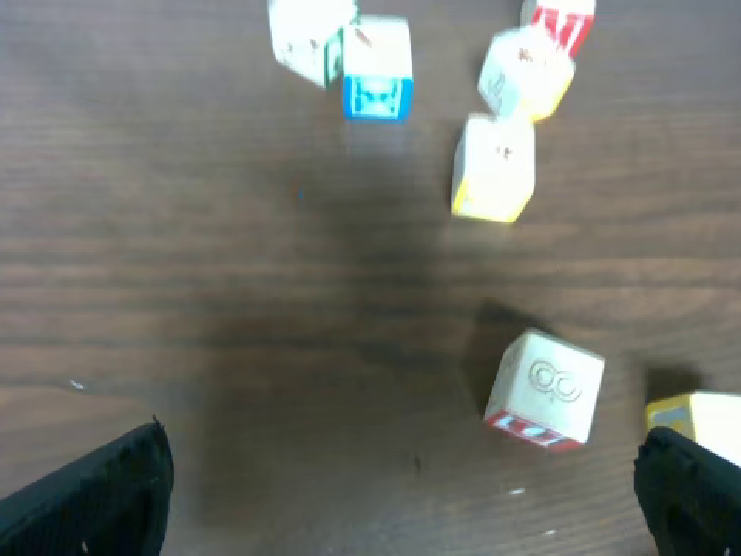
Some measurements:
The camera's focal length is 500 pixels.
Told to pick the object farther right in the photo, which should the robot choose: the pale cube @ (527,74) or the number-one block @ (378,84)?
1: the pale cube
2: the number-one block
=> 1
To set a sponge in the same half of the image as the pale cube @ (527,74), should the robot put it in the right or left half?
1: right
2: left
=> 1
